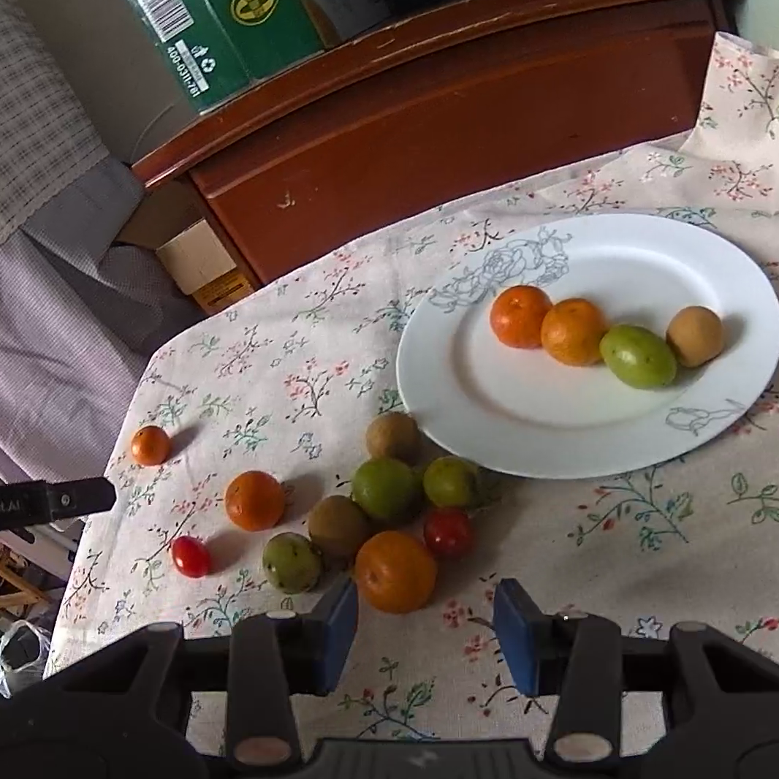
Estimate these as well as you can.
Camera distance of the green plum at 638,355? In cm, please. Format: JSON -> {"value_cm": 21.9}
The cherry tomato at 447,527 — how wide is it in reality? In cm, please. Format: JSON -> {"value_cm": 2.0}
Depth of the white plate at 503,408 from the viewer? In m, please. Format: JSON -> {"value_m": 0.260}
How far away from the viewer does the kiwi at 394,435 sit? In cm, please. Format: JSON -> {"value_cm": 25.3}
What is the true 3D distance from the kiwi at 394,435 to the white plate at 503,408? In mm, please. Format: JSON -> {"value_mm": 55}
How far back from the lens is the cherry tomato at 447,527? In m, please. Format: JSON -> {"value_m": 0.214}
